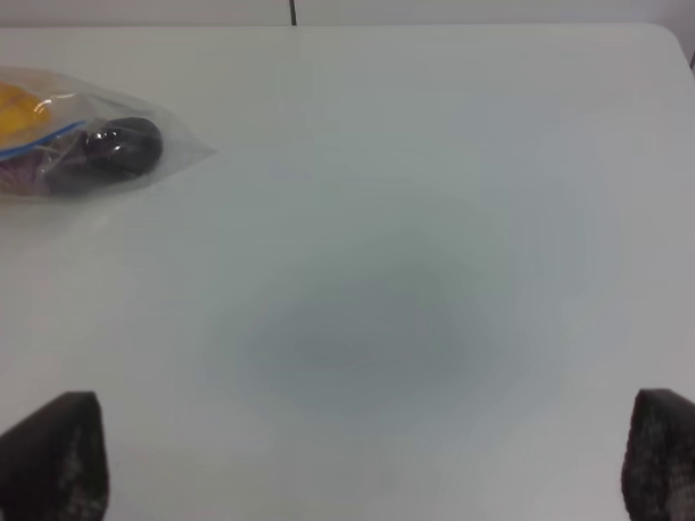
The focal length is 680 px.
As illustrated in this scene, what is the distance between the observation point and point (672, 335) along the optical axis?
0.405m

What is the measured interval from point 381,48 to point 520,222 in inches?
9.53

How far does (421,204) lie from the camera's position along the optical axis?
486mm

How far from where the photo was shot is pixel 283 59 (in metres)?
0.618

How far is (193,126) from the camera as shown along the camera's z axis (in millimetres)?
557

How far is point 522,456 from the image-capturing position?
0.358m

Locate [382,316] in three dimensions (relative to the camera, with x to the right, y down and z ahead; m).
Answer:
(0.022, 0.035, 0.421)

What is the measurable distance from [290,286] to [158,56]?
1.016 ft

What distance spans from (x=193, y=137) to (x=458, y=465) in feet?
1.094

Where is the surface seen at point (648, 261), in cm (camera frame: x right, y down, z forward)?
(19.2, 0.0, 44.3)

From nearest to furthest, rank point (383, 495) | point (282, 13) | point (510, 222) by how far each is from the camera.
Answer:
point (383, 495), point (510, 222), point (282, 13)

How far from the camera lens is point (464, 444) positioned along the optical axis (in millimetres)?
363

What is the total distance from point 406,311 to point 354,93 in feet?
0.769

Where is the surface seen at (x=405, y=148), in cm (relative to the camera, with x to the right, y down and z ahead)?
(4.5, -8.6, 52.9)

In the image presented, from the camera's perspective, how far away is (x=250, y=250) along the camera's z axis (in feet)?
1.519

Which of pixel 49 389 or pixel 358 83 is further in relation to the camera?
pixel 358 83

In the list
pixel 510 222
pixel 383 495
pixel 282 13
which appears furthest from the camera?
pixel 282 13

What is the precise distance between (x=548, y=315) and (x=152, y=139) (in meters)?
0.324

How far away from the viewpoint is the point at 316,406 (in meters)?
0.382

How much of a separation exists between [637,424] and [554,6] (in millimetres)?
600

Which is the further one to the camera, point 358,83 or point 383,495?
point 358,83

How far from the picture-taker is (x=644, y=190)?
1.596 ft

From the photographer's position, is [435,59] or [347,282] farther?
[435,59]
